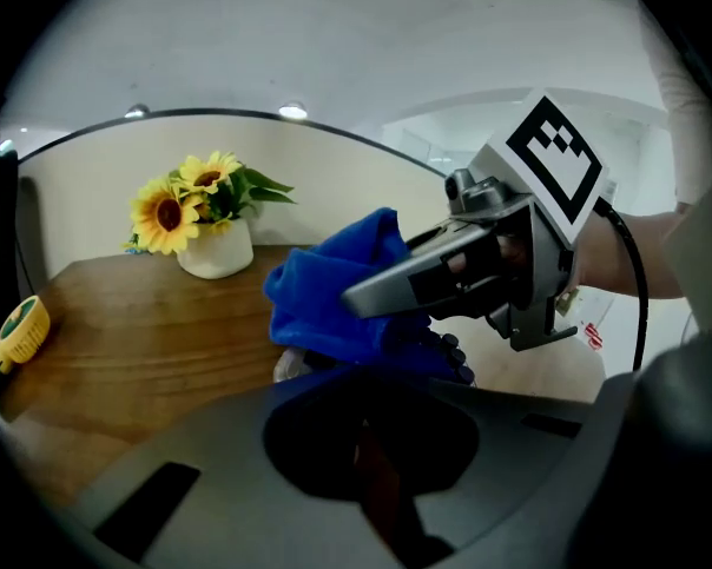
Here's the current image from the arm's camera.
Input: Is the point at (250, 197) in front of the point at (514, 206), as seen from the camera? Format: JSON
Output: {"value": false}
Input: Estimate the camera's range to the point at (268, 252). Measure in centimeters. A rough figure will do. Format: JSON
Output: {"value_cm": 33}
Input: Report the point-to-point distance between the point at (243, 348) and the point at (250, 197). Measure in centimeters. A rough figure will do. Format: JSON
Output: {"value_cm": 22}
Input: I need to know which is nearer the camera, the point at (277, 147) or the point at (442, 176). Format: JSON
Output: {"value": "point at (277, 147)"}
Input: What distance is the point at (258, 189) from the camera at? Measure in centimeters. A rough figure will do. Format: JSON
Output: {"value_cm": 23}
